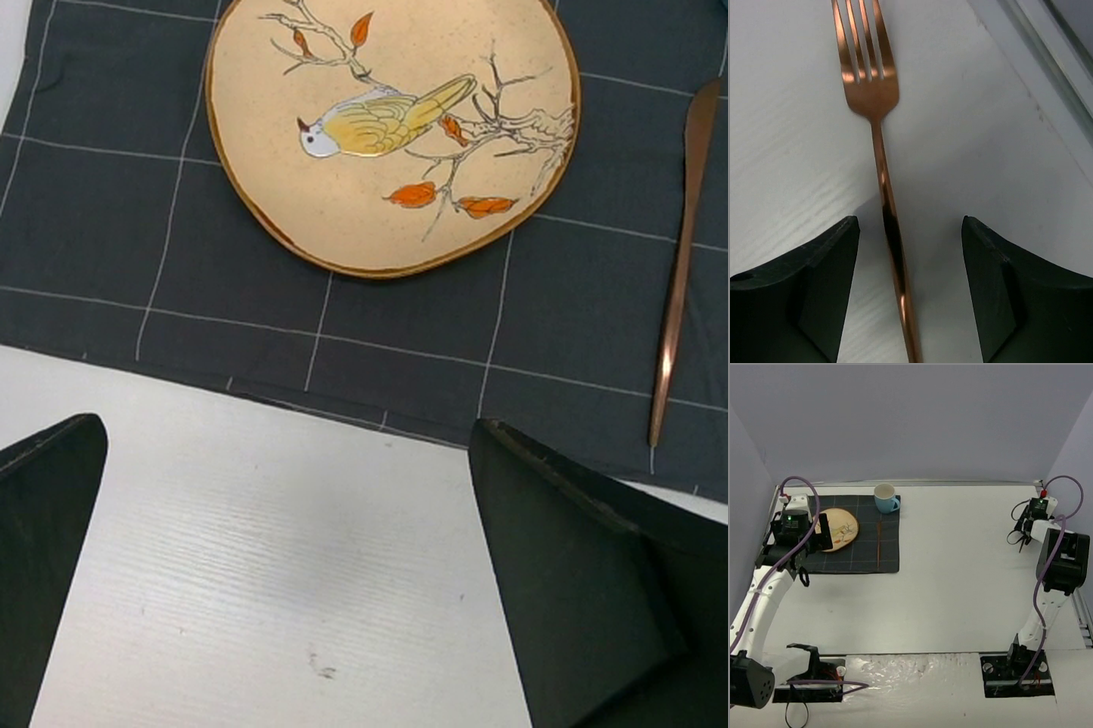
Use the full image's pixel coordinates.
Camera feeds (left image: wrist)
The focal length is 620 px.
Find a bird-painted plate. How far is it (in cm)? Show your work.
Position in the image: (397, 112)
Endpoints: (210, 124), (578, 124)
Apparent span = 578 - 210 = 368 px
Real span ≈ 19.7 cm
Distance = focal length · real span / apparent span = 620 · 19.7 / 368 = 33.2 cm
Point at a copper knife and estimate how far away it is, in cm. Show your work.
Position in the image: (678, 272)
Endpoints: (648, 442), (706, 85)
Apparent span = √((706 - 648)² + (442 - 85)²) = 362 px
Real span ≈ 20.4 cm
Distance = focal length · real span / apparent span = 620 · 20.4 / 362 = 34.9 cm
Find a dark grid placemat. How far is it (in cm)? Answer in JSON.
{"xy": [97, 240], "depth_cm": 35.4}
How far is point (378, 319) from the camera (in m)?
0.344
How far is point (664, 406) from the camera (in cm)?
33.4
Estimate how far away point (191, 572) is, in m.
0.347
